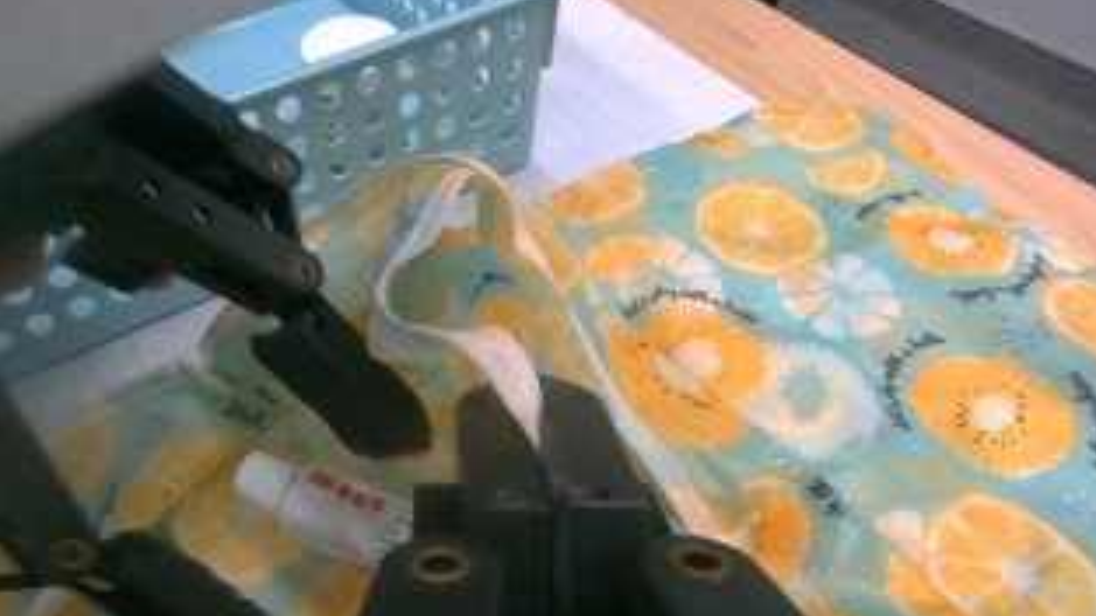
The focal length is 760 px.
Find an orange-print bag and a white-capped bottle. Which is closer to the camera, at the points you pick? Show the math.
Orange-print bag: pixel (894, 390), depth ≈ 25.5 cm
White-capped bottle: pixel (337, 512), depth ≈ 19.3 cm
Comparison: 19.3 < 25.5
Closer: white-capped bottle
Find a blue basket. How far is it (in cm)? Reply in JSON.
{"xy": [425, 92], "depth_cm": 27.4}
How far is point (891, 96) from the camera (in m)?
0.39
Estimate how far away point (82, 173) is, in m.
0.13
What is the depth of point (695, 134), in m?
0.35
